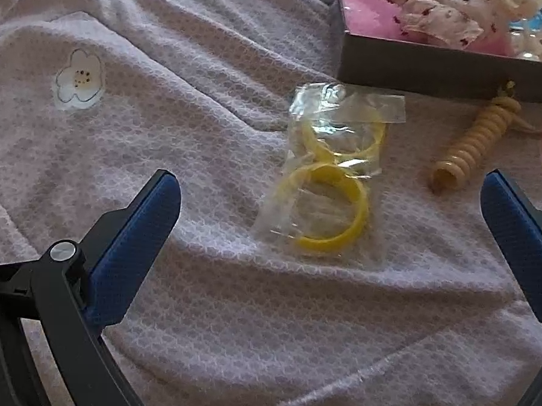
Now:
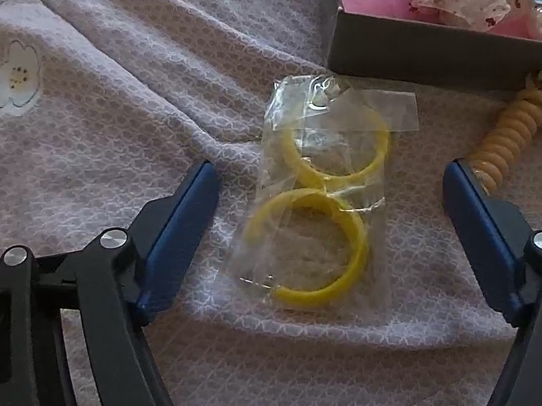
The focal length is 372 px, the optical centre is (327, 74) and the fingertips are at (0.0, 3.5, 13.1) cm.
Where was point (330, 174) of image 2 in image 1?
[339, 152]
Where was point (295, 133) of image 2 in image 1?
[313, 122]
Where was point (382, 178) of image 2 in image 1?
[379, 158]
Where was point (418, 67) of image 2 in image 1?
[408, 78]
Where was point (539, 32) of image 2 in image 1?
[513, 51]
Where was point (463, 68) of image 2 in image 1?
[444, 79]
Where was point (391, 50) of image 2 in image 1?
[386, 64]
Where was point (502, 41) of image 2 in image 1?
[480, 57]
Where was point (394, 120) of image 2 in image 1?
[388, 115]
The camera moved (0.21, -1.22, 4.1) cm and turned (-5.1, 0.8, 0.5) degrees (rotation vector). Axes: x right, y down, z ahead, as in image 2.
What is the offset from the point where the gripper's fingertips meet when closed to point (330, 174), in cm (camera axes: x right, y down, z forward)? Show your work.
In image 1: (339, 152)
Lens distortion: small
Without the rotation = (339, 152) rotated by (5.1, -0.8, -0.5) degrees = (334, 118)
Disparity in y = 118 - 174 = -56 px
Pixels from centre = 118 - 74 = 44 px
Depth = (focal length * move down - pixels from centre * move ahead) / disparity = (372 * (-1.22) - 44 * 4.1) / (-56) = (-453.84 - 180.4) / (-56) = -634.24 / (-56) = 11.3 cm
Right of the camera = (x - centre x) * depth / focal length = (330 - 327) * 11.3 / 372 = 0.1 cm
Down from the camera = (y - centre y) * depth / focal length = (174 - 74) * 11.3 / 372 = 3.0 cm
Offset = (right, down, depth) - fingertips = (0.1, 3.0, 11.3) - (0.0, 3.5, 13.1) = (0.1, -0.5, -1.8) cm
Would closing now pinch that exact spot? yes
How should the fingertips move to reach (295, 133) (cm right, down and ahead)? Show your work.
In image 1: (313, 122)
Lens distortion: small
Without the rotation = (313, 122) rotated by (5.1, -0.8, -0.5) degrees = (308, 89)
Disparity in y = 89 - 133 = -44 px
Pixels from centre = 89 - 74 = 15 px
Depth = (focal length * move down - pixels from centre * move ahead) / disparity = (372 * (-1.22) - 15 * 4.1) / (-44) = (-453.84 - 61.5) / (-44) = -515.34 / (-44) = 11.7 cm
Right of the camera = (x - centre x) * depth / focal length = (295 - 327) * 11.7 / 372 = -1.0 cm
Down from the camera = (y - centre y) * depth / focal length = (133 - 74) * 11.7 / 372 = 1.9 cm
Offset = (right, down, depth) - fingertips = (-1.0, 1.9, 11.7) - (0.0, 3.5, 13.1) = (-1.0, -1.6, -1.4) cm
Would closing now pinch that exact spot? no
